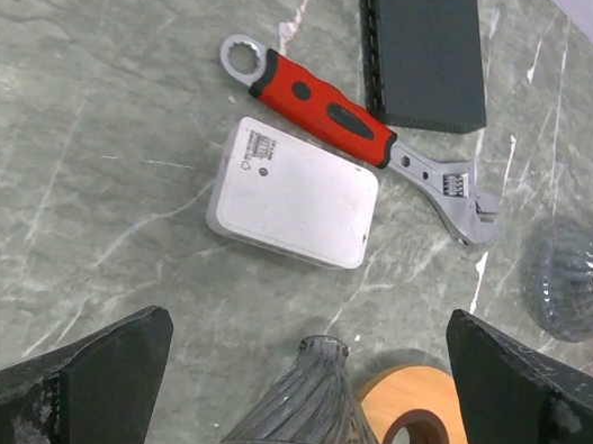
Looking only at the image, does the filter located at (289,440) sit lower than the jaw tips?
yes
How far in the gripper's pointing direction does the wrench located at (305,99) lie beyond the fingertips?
approximately 201 millimeters
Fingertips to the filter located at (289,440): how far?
approximately 104 millimeters
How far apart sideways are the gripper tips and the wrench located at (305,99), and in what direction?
left: 9 millimeters
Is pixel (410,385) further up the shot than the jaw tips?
no
